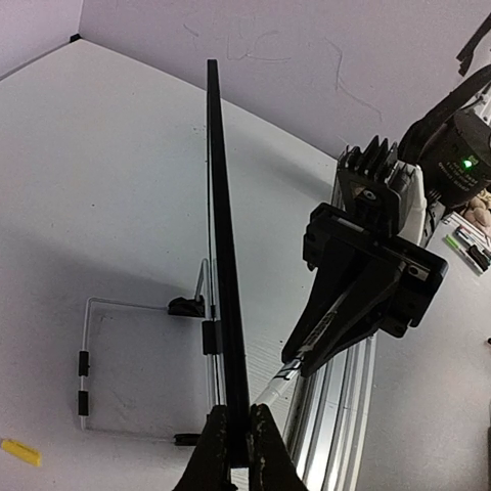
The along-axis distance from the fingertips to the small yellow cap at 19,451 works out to 71 mm.
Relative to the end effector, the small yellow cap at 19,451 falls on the left.
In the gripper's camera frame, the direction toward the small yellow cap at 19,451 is down.
